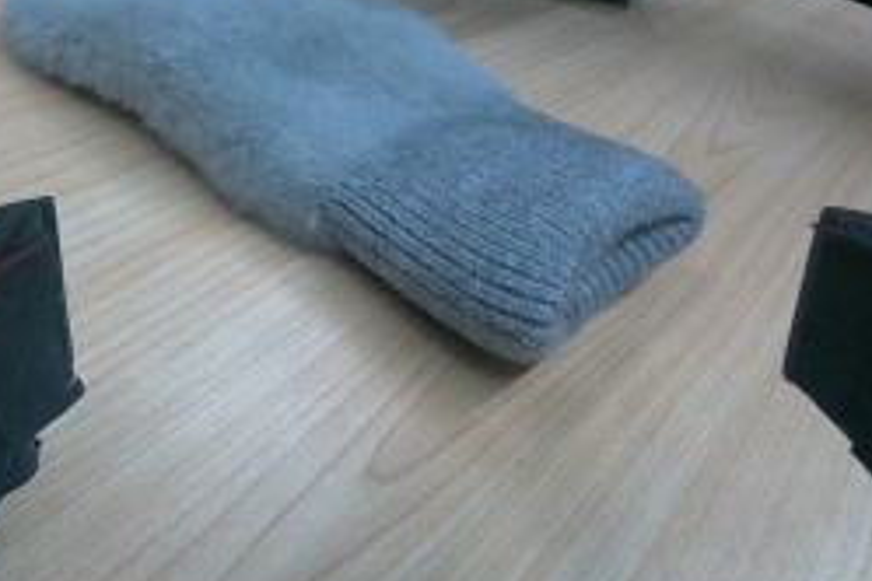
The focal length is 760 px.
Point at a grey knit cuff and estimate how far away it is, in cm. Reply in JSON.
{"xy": [509, 215], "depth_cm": 16.9}
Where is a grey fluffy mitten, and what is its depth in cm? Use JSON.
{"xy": [344, 127], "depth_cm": 20.2}
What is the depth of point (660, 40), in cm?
34.1
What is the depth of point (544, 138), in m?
0.189
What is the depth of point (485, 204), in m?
0.171
